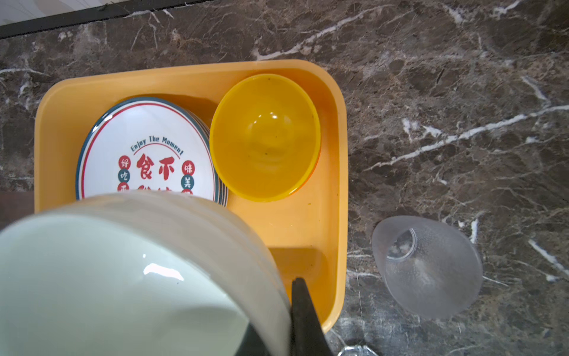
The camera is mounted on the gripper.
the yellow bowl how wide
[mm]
108mm

